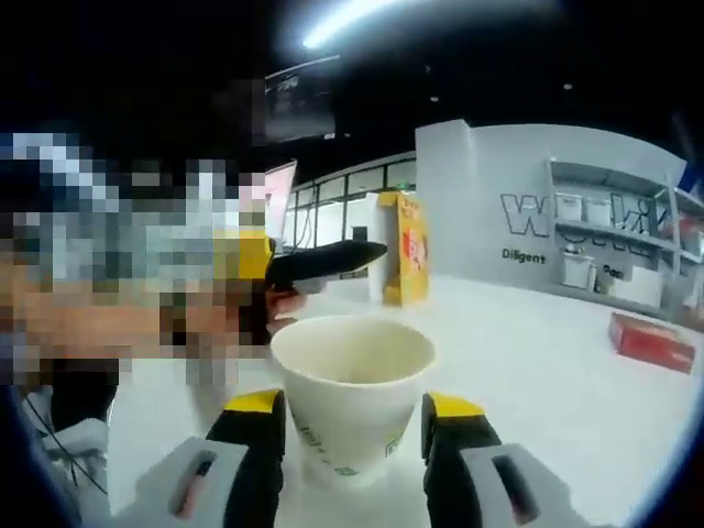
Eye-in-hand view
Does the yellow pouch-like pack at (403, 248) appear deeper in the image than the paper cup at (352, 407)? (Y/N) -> Y
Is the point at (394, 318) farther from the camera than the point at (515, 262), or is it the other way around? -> Of the two, the point at (394, 318) and the point at (515, 262), the farther is the point at (515, 262).
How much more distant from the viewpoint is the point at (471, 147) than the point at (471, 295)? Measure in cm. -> Taking the point at (471, 295) as the reference, the point at (471, 147) is farther away by 157.2 centimeters.
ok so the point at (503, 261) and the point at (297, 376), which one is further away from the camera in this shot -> Seen from the camera, of the point at (503, 261) and the point at (297, 376) the further one is the point at (503, 261).
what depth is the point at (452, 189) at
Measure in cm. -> Looking through the camera, the point at (452, 189) is about 240.8 centimeters away.
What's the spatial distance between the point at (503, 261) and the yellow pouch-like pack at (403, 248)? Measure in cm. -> From the point at (503, 261) to the yellow pouch-like pack at (403, 248) it is 226.4 centimeters.
